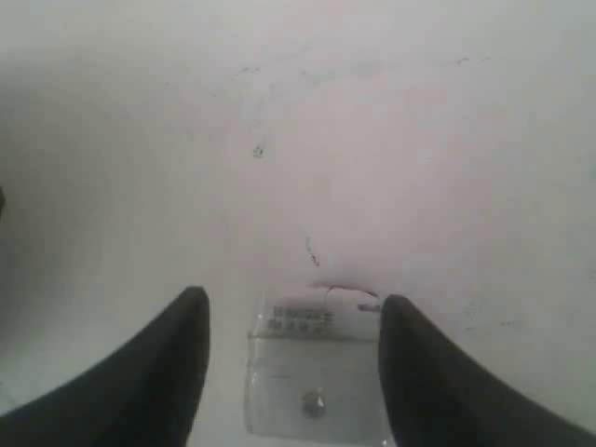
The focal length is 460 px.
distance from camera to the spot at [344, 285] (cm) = 25
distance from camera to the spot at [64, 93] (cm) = 30
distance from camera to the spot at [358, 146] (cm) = 26
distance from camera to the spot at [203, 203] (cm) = 27
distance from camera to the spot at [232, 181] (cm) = 27
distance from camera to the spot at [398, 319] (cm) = 10
